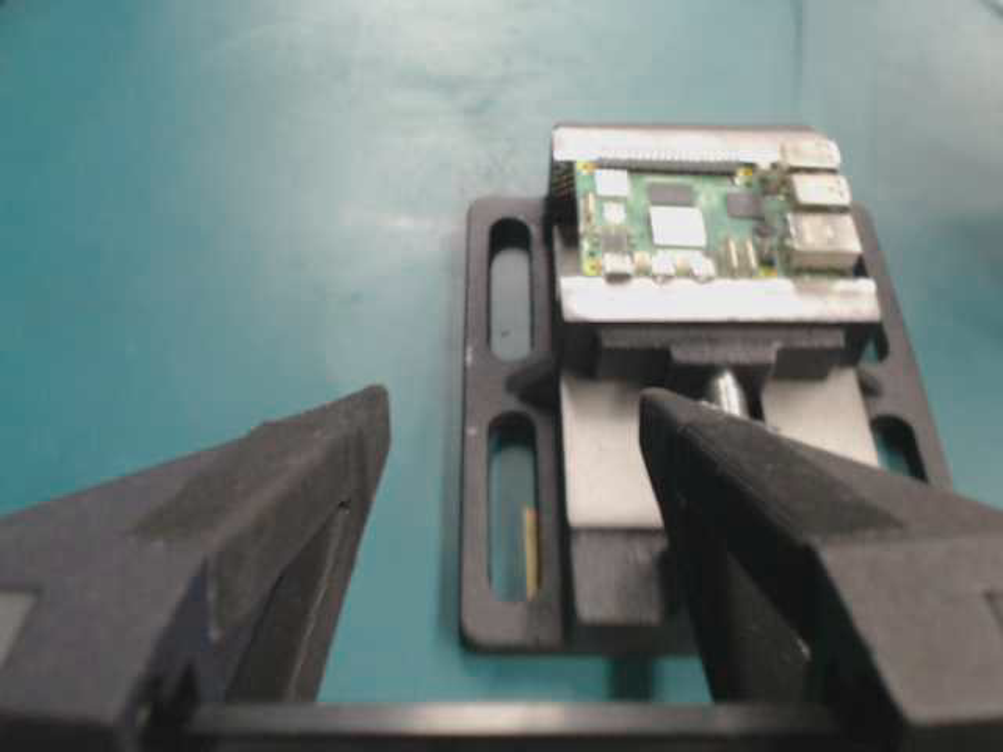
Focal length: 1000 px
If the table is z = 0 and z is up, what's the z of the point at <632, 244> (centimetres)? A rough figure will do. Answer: It's 6 cm up.
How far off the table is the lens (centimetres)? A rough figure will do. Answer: The camera is at 30 cm.
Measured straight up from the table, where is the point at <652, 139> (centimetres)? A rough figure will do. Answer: Its height is 6 cm.
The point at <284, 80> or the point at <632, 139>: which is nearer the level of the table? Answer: It's the point at <284, 80>.
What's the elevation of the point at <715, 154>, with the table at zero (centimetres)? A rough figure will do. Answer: It's 6 cm up.
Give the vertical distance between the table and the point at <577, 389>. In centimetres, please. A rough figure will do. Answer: Its height is 3 cm.
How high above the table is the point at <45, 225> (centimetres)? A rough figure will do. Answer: Its height is 0 cm.
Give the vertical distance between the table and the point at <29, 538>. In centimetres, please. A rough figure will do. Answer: Its height is 23 cm.
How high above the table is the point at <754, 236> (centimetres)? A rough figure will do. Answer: It's 6 cm up.
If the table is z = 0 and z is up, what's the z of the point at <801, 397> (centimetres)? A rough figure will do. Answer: It's 3 cm up.
